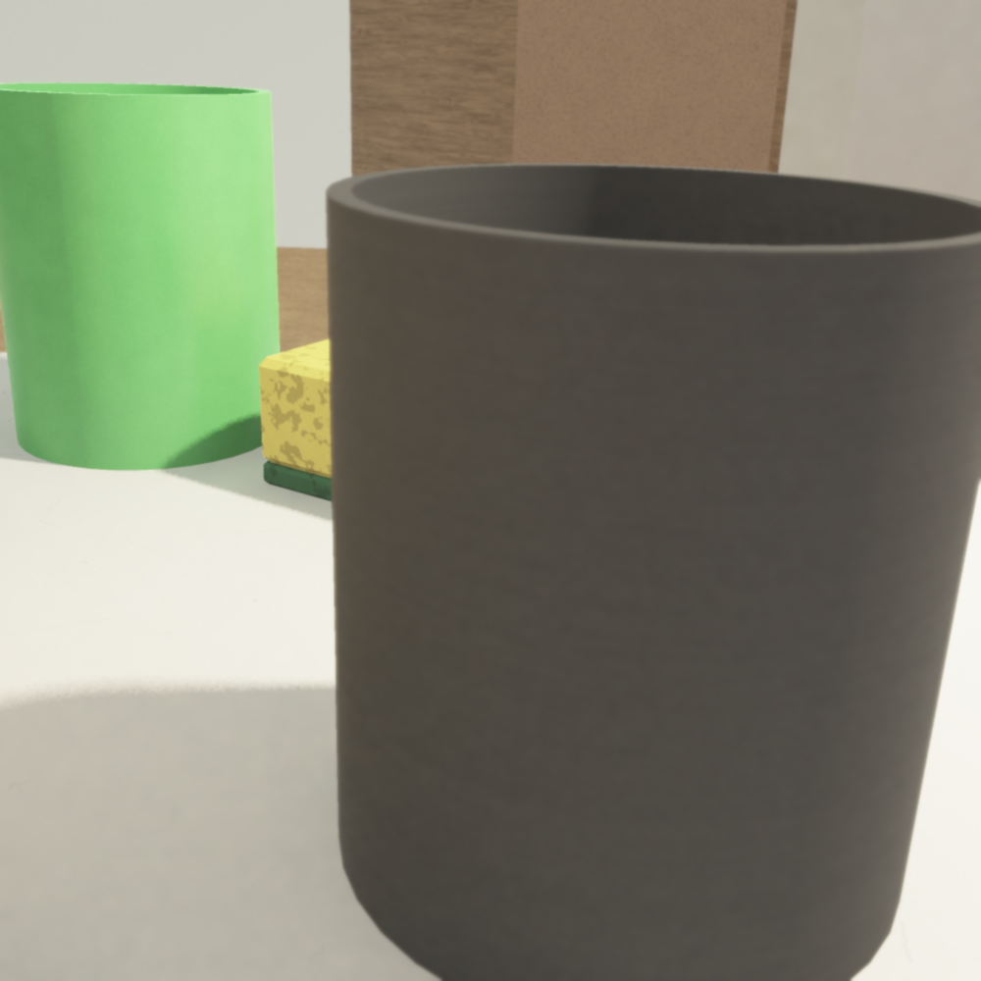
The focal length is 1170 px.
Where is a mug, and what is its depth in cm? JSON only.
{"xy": [644, 559], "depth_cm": 11.9}
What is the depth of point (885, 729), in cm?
13.6
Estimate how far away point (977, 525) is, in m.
0.302
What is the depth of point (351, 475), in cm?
14.0
